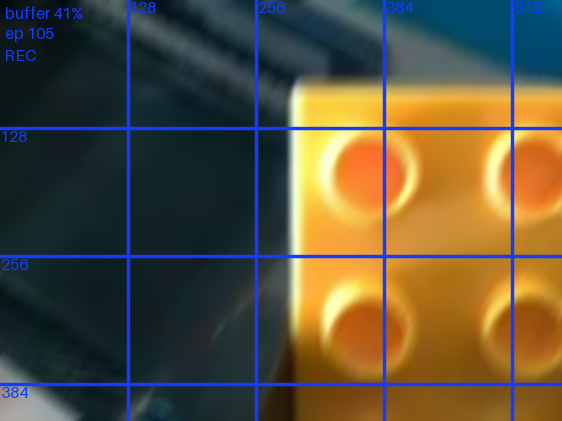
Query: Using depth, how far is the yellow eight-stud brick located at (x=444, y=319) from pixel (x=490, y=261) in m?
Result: 0.007 m.
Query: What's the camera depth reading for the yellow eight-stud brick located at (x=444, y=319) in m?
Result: 0.084 m.
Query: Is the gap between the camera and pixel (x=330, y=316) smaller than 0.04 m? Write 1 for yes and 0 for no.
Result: 0
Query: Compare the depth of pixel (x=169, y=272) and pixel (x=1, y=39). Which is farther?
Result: Pixel (x=1, y=39).
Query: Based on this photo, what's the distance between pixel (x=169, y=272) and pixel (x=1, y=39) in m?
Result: 0.105 m.
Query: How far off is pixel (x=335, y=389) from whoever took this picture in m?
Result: 0.087 m.
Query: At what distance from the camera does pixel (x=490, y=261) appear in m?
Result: 0.083 m.
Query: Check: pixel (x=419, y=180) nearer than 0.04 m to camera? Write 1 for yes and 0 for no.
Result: 0
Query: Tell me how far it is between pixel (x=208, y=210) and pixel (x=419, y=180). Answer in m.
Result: 0.187 m.
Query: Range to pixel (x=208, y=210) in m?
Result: 0.265 m.
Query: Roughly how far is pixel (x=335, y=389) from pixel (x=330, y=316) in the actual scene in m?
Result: 0.008 m.
